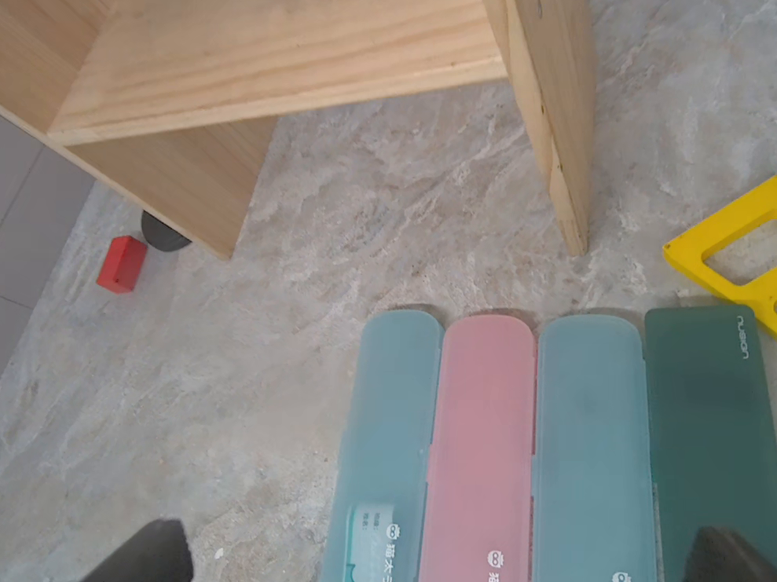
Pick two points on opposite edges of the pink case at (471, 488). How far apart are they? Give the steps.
Physical size ≈ 7.8 cm
Endpoints: (428, 487), (531, 490)
Size in the image = sqrt((531 - 428)^2 + (490 - 487)^2) = 103 px
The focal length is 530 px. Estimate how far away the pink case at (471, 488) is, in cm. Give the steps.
Distance = focal length * physical size / size in the image = 530 * 7.8 / 103 = 40.1 cm
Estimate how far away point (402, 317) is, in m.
0.464
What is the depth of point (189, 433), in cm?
51.7
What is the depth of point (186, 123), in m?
0.366
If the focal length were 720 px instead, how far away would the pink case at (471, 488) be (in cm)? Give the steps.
Distance = focal length * physical size / size in the image = 720 * 7.8 / 103 = 54.5 cm
